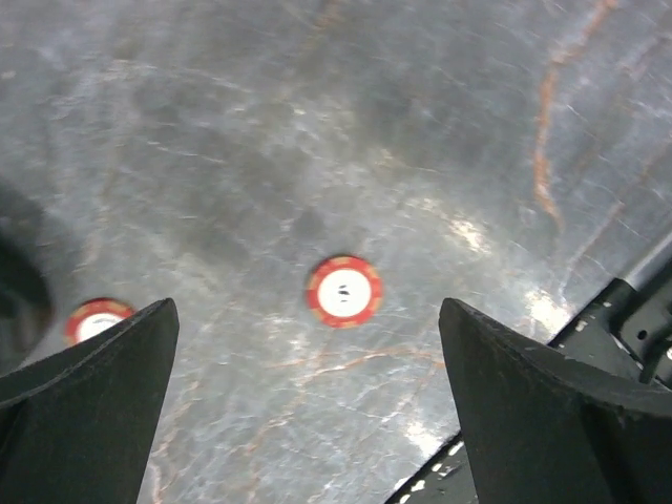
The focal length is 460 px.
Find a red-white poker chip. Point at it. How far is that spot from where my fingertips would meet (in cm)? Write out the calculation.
Where the fingertips would meet: at (307, 310), depth ≈ 14.9 cm
Red-white poker chip: at (344, 289), depth ≈ 23.9 cm
Ahead = object depth − fingertip depth = 23.9 − 14.9 = 9.0 cm
Right of the fingertips ≈ 1.8 cm
Down from the fingertips ≈ 0.0 cm
Distance = √(ahead² + right² + down²) = √(9.0² + 1.8² + 0.0²) = 9.2 cm
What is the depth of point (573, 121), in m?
0.231
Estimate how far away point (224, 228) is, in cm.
22.6
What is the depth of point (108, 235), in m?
0.220
